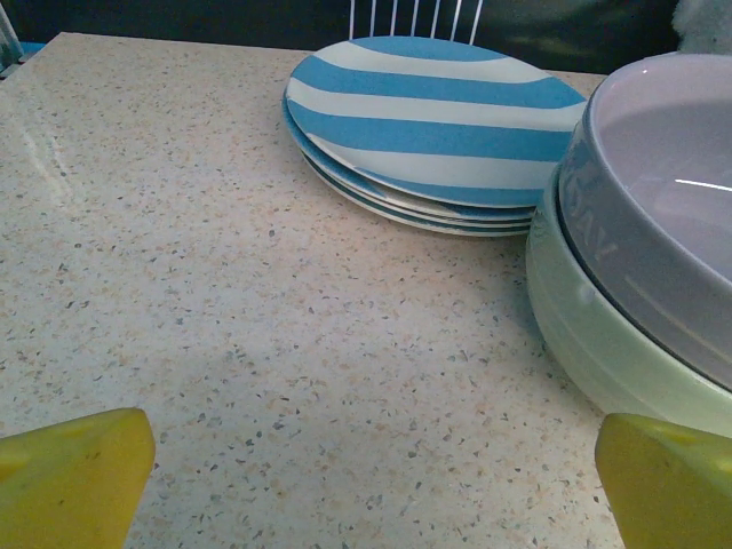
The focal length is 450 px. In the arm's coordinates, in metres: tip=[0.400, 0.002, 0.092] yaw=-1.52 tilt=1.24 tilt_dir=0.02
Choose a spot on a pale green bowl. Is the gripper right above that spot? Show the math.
Pale green bowl: pixel (589, 332)
Where the gripper would land: (349, 536)
Offset right in the picture ≈ 0.075 m
Offset up in the picture ≈ 0.049 m
Picture right, in the arm's axes = (cos(yaw), sin(yaw)) = (cos(-1.52), sin(-1.52)) = (0.051, -0.999)
Picture up, in the arm's axes = (-sin(yaw), cos(yaw)) = (0.999, 0.051)
Move = offset right · picture right + offset up · picture up = 0.075 · (0.051, -0.999) + 0.049 · (0.999, 0.051) = (0.053, -0.072) m
New position = tip + move = (0.400, 0.002) + (0.053, -0.072) = (0.453, -0.070) m
Length of the move = √(0.053² + (-0.072)²) = 0.089 m
Lined up (within 0.02 m)? 0.089 ≥ 0.02, so no
